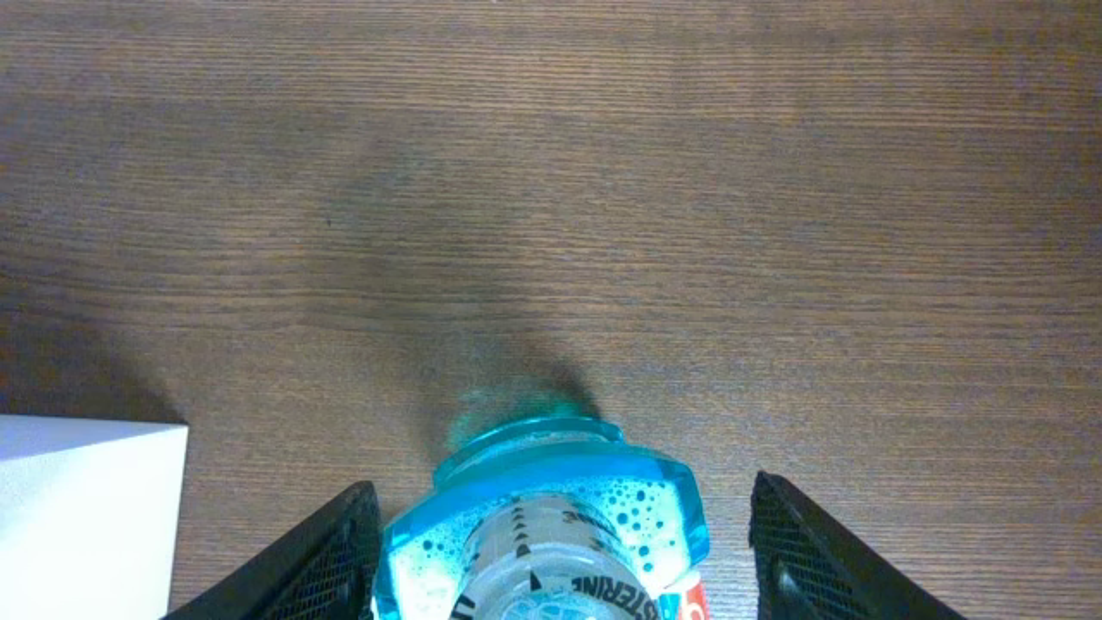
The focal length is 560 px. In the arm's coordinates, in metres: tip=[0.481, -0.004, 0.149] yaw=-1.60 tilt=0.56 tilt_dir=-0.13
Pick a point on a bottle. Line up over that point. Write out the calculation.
Bottle: pixel (557, 531)
Spot straight below the gripper: (544, 513)
Gap right in the image ≈ 0.002 m
Gap up in the image ≈ -0.002 m
Image right, in the arm's axes = (cos(yaw), sin(yaw)) = (cos(-1.60), sin(-1.60)) = (-0.029, -1.000)
Image up, in the arm's axes = (-sin(yaw), cos(yaw)) = (1.000, -0.029)
Move = gap right * image right + gap up * image up = 0.002 * (-0.029, -1.000) + (-0.002) * (1.000, -0.029) = (-0.002, -0.002) m
Goal = tip + move = (0.481, -0.004) + (-0.002, -0.002) = (0.479, -0.006) m
Distance to move = sqrt((-0.002)^2 + (-0.002)^2) = 0.003 m
Lined up before the move (within 0.02 m)? 0.003 < 0.02, so yes
